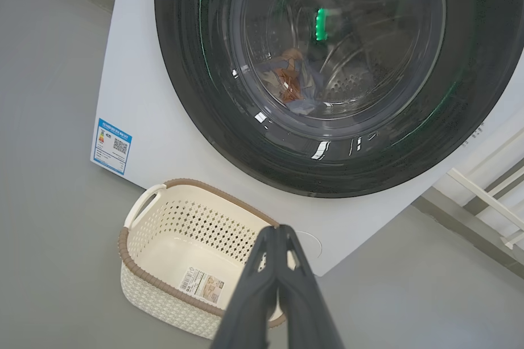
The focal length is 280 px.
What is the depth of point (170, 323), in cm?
42.9
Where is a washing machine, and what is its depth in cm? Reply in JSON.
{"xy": [306, 95], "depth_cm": 51.2}
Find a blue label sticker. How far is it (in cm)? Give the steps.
Position in the image: (112, 139)
Edges: (95, 143), (129, 150)
Size in the image = √((129 - 95)² + (150 - 143)²) = 35 px
Actual size ≈ 7.1 cm
Distance = focal length × actual size / size in the image = 280 × 7.1 / 35 = 56.8 cm
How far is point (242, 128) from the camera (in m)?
0.45
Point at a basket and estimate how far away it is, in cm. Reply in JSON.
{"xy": [188, 234], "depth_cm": 57.8}
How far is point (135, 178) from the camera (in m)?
0.58
